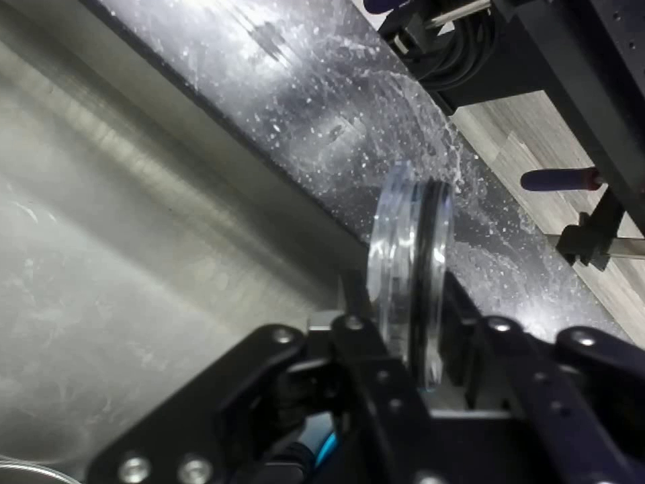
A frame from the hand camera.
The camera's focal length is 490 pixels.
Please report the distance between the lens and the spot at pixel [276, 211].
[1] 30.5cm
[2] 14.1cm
[1]

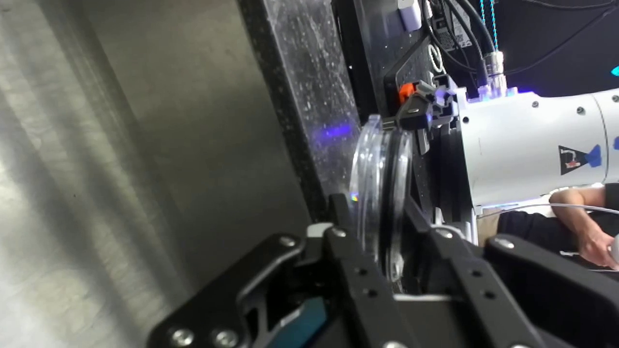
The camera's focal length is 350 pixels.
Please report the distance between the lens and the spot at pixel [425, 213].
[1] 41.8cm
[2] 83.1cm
[1]

